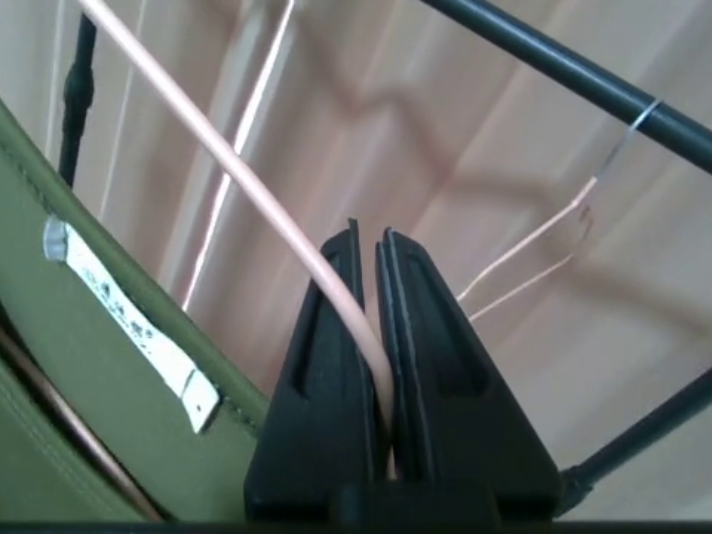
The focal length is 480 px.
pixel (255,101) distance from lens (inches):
25.3
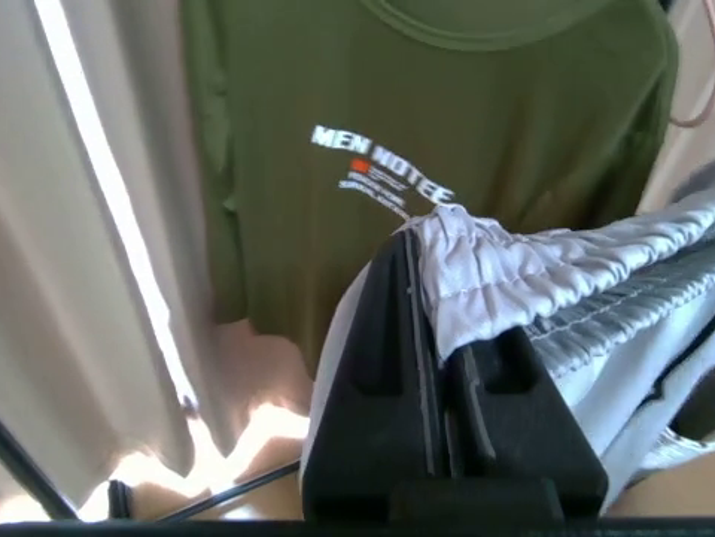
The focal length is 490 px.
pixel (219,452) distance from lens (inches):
38.8
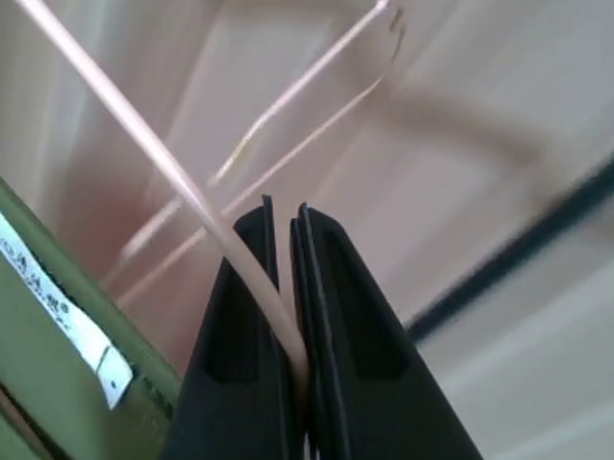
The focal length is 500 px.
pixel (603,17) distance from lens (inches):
17.1
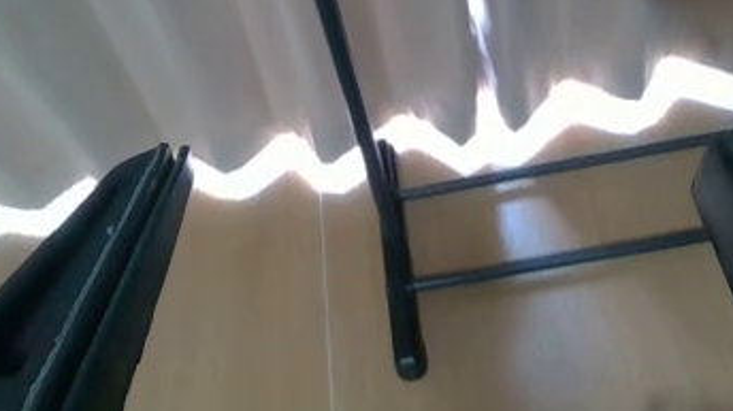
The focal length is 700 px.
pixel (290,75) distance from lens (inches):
39.7
